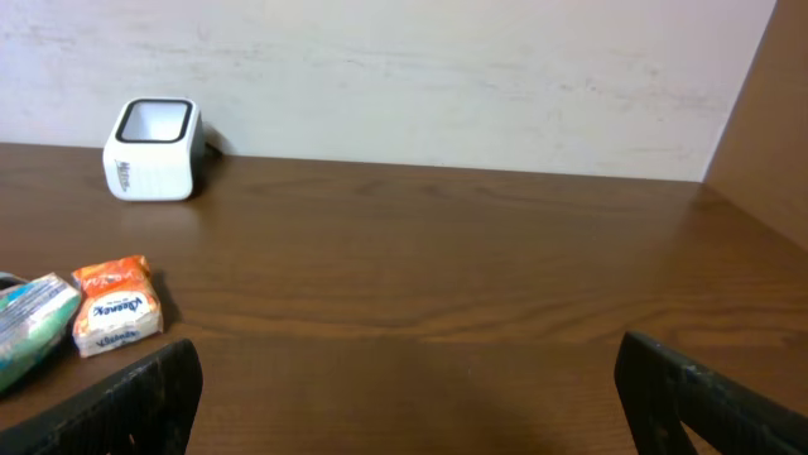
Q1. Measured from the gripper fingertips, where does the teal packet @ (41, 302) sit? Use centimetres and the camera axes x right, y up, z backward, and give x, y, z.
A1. (-22.9, -1.4, -16.4)

